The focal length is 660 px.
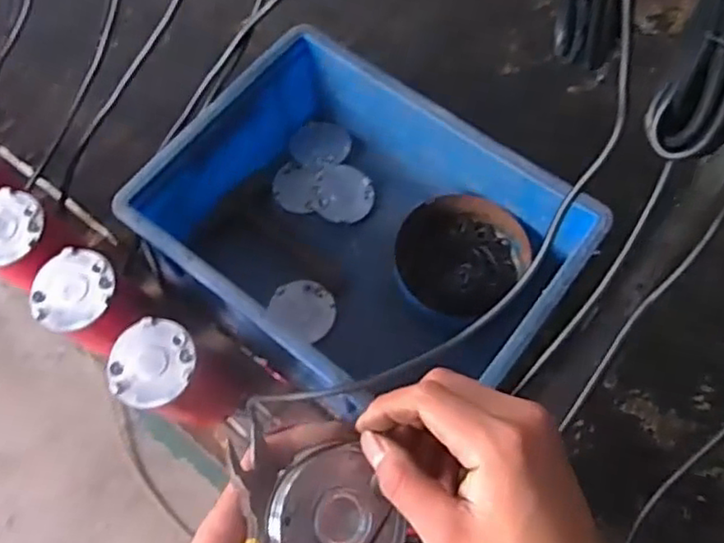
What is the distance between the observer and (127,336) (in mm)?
574

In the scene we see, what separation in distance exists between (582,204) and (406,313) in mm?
226

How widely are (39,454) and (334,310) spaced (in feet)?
3.69

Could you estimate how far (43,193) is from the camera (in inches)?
31.65

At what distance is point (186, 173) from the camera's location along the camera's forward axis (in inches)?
27.86

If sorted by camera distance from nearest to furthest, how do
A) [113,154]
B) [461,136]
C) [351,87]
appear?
1. [461,136]
2. [351,87]
3. [113,154]

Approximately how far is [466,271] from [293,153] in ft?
0.86

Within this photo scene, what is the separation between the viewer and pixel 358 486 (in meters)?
0.35

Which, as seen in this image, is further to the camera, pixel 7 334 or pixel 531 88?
pixel 7 334

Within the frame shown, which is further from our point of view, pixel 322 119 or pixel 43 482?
pixel 43 482

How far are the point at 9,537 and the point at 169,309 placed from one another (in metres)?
1.08

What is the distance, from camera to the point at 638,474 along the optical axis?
0.69 meters

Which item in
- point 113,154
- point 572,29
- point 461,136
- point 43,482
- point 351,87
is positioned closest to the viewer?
point 572,29

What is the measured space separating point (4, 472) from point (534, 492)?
157.1 centimetres

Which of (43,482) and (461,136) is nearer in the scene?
(461,136)

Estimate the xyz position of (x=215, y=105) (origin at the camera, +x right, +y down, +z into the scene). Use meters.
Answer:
(-0.156, -0.176, 0.700)

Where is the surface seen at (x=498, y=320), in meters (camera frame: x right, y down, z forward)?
(0.132, 0.047, 0.635)

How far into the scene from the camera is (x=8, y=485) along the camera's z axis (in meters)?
1.51

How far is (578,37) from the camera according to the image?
470 millimetres

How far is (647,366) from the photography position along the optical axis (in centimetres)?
72.6

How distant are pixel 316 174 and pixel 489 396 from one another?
20.98 inches

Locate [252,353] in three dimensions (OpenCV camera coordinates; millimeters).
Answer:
(-125, 94, 755)

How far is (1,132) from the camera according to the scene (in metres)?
0.87
